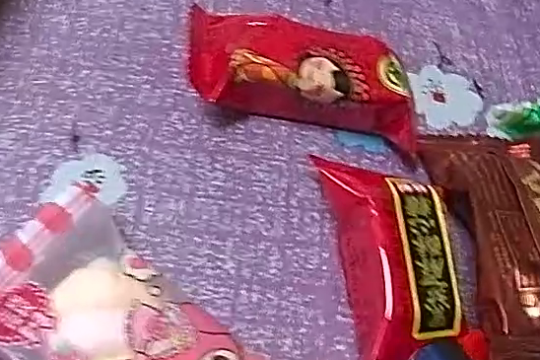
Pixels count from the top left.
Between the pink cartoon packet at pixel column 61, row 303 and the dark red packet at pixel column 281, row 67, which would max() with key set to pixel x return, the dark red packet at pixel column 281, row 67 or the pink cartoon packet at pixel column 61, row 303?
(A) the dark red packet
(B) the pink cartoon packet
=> (A) the dark red packet
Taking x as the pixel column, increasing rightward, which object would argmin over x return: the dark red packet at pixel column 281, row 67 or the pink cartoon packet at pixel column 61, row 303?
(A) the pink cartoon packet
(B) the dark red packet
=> (A) the pink cartoon packet
